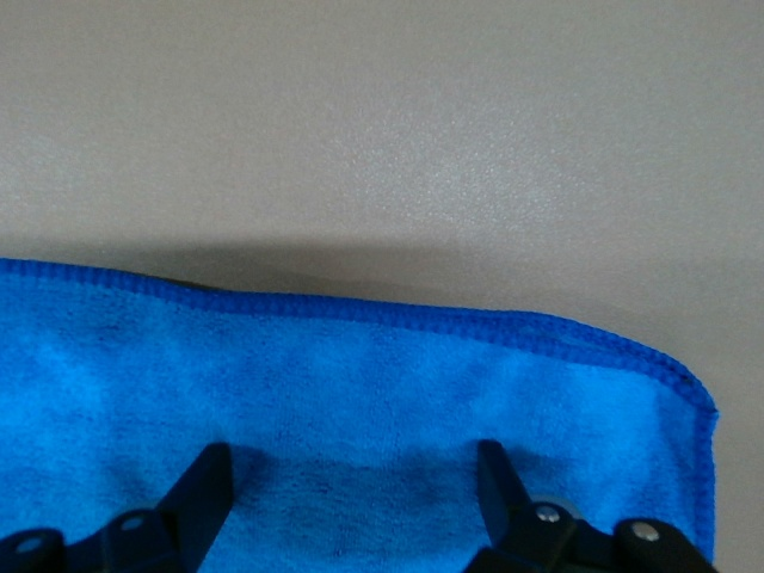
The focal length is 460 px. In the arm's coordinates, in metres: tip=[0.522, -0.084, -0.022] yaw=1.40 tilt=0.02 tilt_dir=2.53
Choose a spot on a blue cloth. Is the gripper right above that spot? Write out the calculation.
Blue cloth: at (359, 405)
Where the gripper would land: (354, 456)
Gap right in the picture ≈ 0.003 m
Gap up in the picture ≈ 0.027 m
Picture right, in the arm's axes = (cos(yaw), sin(yaw)) = (cos(1.40), sin(1.40)) = (0.170, 0.985)
Picture up, in the arm's axes = (-sin(yaw), cos(yaw)) = (-0.985, 0.170)
Move = gap right × picture right + gap up × picture up = 0.003 × (0.170, 0.985) + 0.027 × (-0.985, 0.170) = (-0.026, 0.008) m
New position = tip + move = (0.522, -0.084) + (-0.026, 0.008) = (0.496, -0.076) m
Length of the move = √((-0.026)² + 0.008²) = 0.027 m
Lined up (within 0.02 m)? 0.027 ≥ 0.02, so no
